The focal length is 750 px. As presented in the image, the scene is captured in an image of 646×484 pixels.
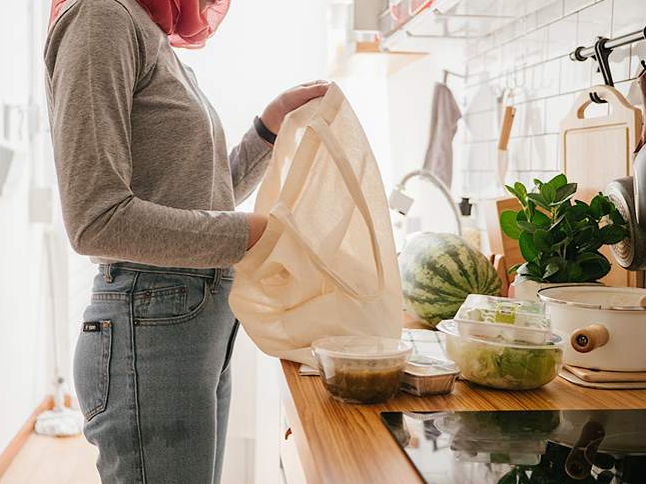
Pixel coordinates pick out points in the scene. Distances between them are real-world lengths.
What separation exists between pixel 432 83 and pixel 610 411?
2030 millimetres

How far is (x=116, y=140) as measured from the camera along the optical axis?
982mm

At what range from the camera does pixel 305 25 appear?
3.85 meters

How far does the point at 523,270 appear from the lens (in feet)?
4.17

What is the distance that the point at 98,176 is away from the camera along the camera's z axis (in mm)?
965

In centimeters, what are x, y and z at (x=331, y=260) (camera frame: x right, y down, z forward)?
(1, 3, 108)

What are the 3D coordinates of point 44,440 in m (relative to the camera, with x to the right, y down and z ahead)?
(-1.30, 0.93, 3.52)

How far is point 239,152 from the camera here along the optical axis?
4.84 ft

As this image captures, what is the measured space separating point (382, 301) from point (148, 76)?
47cm

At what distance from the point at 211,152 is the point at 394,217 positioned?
2031mm

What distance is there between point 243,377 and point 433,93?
1158mm

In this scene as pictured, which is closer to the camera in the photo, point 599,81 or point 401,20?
point 599,81

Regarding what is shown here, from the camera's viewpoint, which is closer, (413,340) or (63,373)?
(413,340)

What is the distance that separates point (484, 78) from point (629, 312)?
1.24m

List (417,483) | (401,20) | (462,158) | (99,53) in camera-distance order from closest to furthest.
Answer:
1. (417,483)
2. (99,53)
3. (401,20)
4. (462,158)

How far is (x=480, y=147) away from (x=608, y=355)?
1.23 metres

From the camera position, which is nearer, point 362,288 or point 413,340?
point 362,288

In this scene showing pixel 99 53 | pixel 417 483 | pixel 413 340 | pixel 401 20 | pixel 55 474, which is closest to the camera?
pixel 417 483

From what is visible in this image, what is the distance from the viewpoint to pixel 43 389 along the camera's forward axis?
3.93m

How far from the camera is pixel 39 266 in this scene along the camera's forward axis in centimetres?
381

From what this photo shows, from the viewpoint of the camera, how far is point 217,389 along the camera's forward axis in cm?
127

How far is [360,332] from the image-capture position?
3.59 ft

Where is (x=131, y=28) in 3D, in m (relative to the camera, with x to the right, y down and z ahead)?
(-0.26, -0.29, 1.03)
